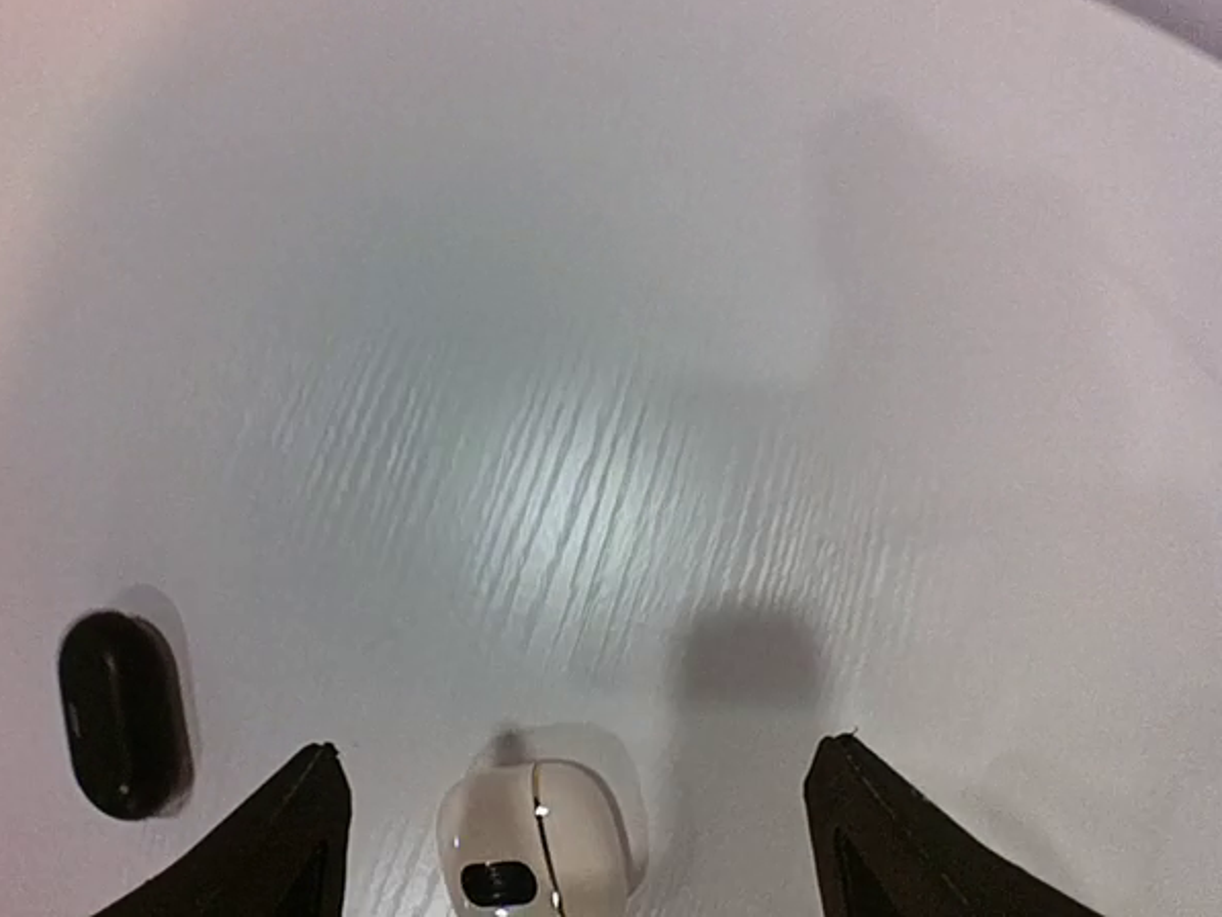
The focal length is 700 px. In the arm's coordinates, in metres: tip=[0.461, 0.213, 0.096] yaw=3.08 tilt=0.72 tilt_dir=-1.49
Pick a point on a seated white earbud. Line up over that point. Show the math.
Seated white earbud: at (533, 846)
Going straight down, the gripper lands at: (617, 710)
Gap right in the picture: about -0.020 m
Gap up in the picture: about -0.033 m
Picture right, in the arm's axes = (cos(yaw), sin(yaw)) = (cos(3.08), sin(3.08)) = (-0.998, 0.062)
Picture up, in the arm's axes = (-sin(yaw), cos(yaw)) = (-0.062, -0.998)
Move = gap right * picture right + gap up * picture up = -0.020 * (-0.998, 0.062) + (-0.033) * (-0.062, -0.998) = (0.022, 0.032) m
New position = tip + move = (0.461, 0.213) + (0.022, 0.032) = (0.483, 0.245) m
Length of the move = sqrt(0.022^2 + 0.032^2) = 0.039 m
Lined up before the move (within 0.02 m)? 0.039 >= 0.02, so no
